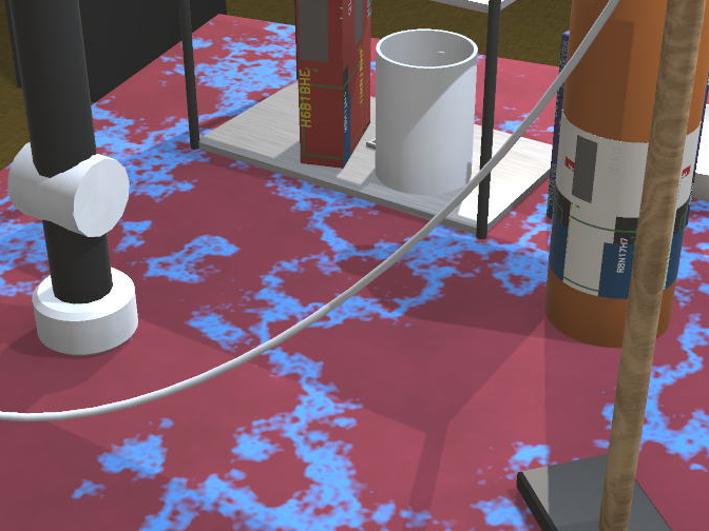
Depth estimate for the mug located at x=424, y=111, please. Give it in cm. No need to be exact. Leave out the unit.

100

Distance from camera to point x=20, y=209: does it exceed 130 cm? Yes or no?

No.

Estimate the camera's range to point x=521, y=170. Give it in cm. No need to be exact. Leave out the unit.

107

